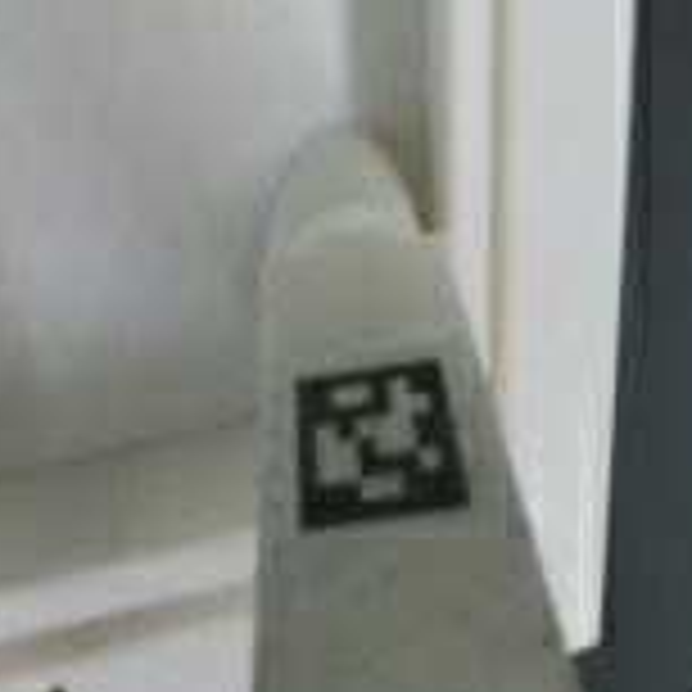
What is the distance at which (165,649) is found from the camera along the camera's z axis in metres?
0.14

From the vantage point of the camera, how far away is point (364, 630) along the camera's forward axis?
0.232 feet

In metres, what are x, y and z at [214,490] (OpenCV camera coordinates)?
(-0.028, 0.017, 0.149)

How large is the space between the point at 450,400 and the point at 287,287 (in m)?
0.03

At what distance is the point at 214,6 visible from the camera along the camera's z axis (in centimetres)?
13.8

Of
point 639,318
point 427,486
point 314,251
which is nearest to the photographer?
point 427,486

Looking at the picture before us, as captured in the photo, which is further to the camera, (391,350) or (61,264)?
(61,264)

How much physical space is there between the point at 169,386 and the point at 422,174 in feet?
0.20

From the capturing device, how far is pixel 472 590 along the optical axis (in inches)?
2.86

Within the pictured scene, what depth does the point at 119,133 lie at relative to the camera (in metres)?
0.14

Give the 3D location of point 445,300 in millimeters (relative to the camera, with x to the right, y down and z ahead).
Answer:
(15, -4, 105)

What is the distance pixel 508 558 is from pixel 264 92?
86mm

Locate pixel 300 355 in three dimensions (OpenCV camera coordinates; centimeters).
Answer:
(-0.6, 0.1, 10.0)

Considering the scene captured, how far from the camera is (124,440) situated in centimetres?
16.0

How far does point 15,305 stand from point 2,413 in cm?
1.5

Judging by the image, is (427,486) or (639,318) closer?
(427,486)

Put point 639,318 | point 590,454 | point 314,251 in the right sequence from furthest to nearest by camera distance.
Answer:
1. point 639,318
2. point 590,454
3. point 314,251

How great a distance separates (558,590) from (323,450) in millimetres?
79

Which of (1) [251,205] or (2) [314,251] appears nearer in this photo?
(2) [314,251]

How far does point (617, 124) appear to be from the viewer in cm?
12.4

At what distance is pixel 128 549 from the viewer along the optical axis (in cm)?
14.2

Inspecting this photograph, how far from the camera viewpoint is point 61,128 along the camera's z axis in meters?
0.14
